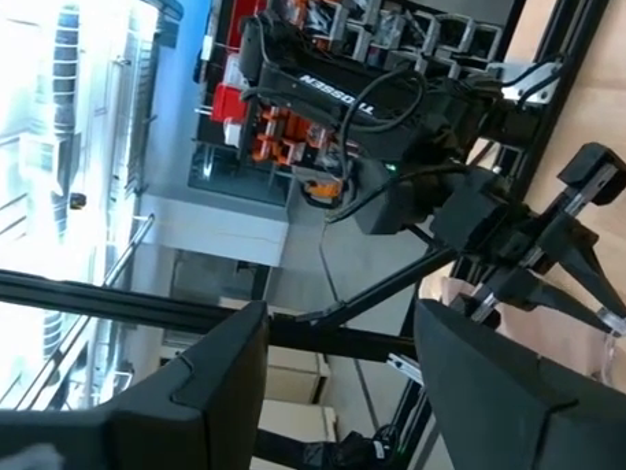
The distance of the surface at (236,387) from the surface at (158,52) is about 17 feet.
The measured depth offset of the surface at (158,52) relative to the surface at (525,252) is 14 feet.
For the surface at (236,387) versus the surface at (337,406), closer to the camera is the surface at (236,387).
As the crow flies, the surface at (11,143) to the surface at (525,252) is 14 feet.
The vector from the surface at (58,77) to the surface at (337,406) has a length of 12 feet.
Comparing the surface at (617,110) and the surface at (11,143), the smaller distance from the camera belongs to the surface at (617,110).
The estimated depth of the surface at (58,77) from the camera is 11 feet.
